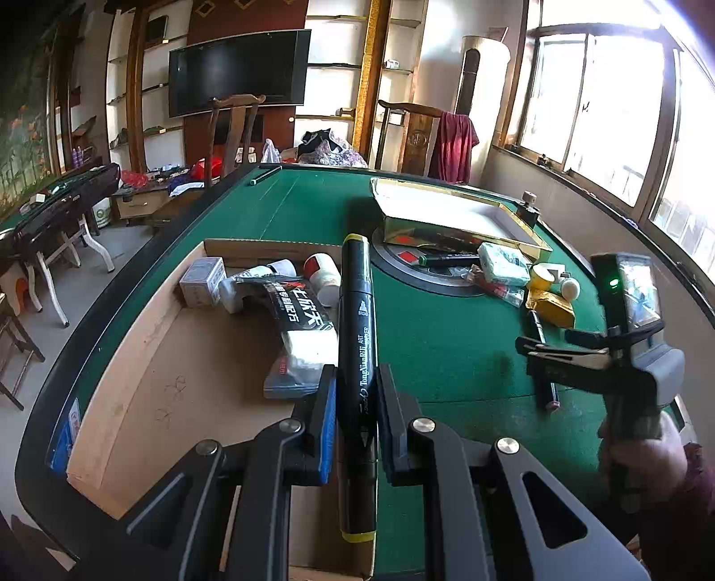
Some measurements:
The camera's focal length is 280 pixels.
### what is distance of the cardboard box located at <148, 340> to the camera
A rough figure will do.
20 centimetres

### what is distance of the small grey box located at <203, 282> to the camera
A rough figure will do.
23 centimetres

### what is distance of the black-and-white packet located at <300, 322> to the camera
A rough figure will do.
20 centimetres

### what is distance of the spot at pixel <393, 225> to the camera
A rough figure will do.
37 centimetres

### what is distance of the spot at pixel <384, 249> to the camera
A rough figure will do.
39 centimetres

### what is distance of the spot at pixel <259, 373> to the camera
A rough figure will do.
21 centimetres

